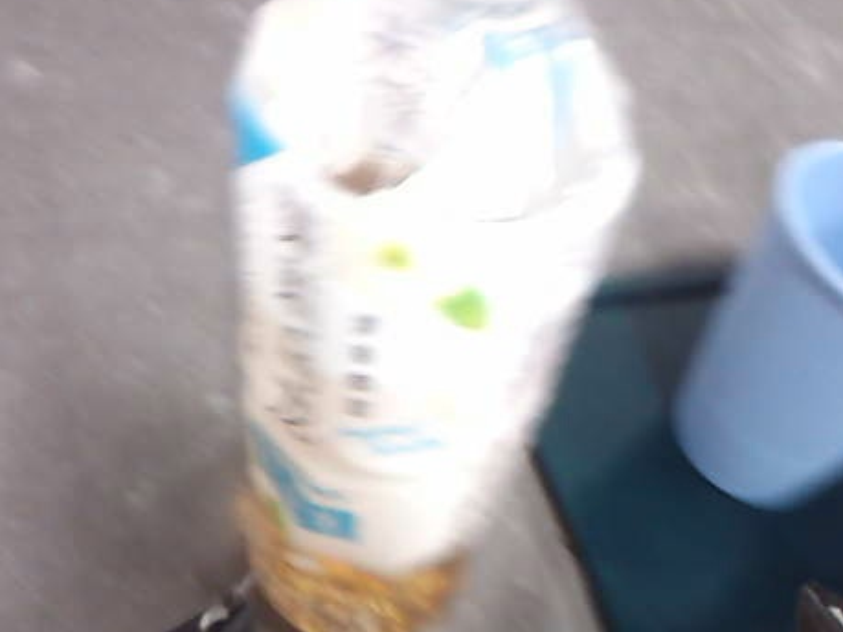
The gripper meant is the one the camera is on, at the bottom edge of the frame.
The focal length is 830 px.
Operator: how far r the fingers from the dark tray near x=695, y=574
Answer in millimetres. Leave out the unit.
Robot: 178
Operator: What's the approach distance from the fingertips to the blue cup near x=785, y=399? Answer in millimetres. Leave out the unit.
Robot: 141
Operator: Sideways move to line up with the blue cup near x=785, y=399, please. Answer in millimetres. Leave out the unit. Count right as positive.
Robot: +79
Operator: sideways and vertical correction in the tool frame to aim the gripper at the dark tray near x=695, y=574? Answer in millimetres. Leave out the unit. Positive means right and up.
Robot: +57, -82
